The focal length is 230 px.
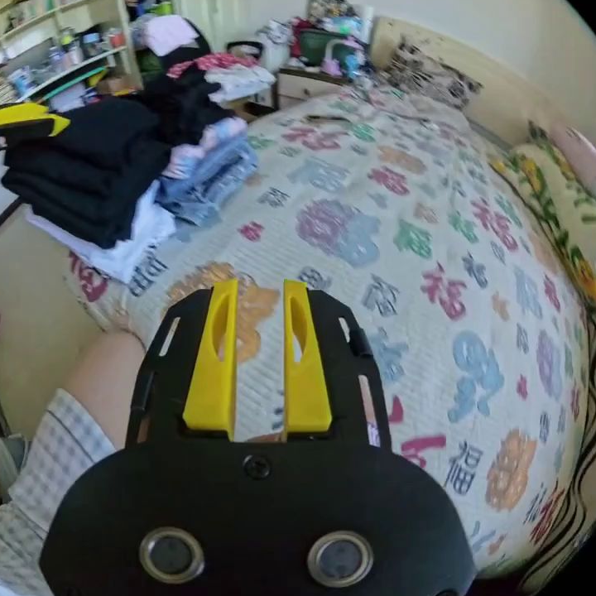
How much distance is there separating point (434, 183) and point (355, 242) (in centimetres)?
46.4

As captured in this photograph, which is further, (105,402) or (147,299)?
(147,299)

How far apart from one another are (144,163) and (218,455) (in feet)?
1.455

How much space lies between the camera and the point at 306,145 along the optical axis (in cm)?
69.4

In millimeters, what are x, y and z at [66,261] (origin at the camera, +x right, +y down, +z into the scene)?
(-592, -89, 402)

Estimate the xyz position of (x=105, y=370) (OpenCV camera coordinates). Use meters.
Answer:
(-0.275, 0.111, 0.254)

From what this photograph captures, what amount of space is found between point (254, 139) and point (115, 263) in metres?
0.643

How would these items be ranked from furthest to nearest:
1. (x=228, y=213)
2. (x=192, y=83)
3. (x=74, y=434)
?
1. (x=228, y=213)
2. (x=192, y=83)
3. (x=74, y=434)

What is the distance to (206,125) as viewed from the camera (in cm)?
37.3

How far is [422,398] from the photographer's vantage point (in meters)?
0.355

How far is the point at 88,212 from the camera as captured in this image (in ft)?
0.816

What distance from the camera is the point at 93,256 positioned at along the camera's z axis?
30.9 centimetres

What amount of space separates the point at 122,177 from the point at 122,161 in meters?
0.027

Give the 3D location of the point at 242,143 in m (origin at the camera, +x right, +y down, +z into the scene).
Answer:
(-0.126, -0.378, 0.482)

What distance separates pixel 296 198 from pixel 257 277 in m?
0.248

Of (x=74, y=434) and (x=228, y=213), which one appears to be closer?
(x=74, y=434)

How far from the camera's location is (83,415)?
0.196 m

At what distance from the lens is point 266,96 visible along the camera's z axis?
1.533 metres

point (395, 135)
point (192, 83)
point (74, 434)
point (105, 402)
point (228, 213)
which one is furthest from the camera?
point (395, 135)

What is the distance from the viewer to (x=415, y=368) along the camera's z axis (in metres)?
0.377

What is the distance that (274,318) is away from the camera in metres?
0.397

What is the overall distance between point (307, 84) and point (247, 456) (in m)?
2.046
